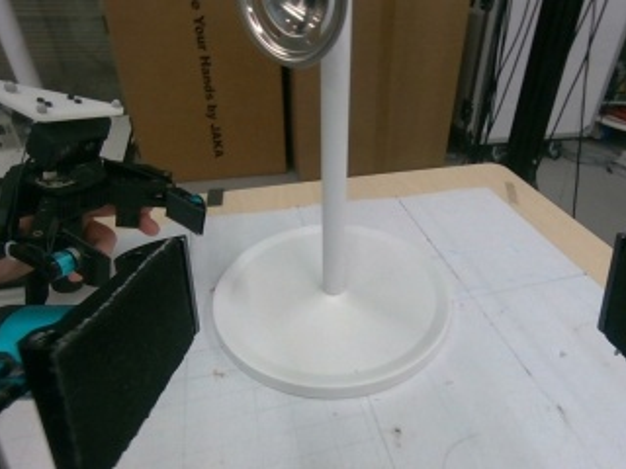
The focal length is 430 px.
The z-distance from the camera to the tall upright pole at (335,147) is 300 mm.
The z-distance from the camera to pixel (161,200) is 370 mm.
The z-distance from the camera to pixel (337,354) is 322 mm.
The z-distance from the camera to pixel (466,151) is 2144 mm.
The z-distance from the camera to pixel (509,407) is 288 mm.
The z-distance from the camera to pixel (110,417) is 65 mm.
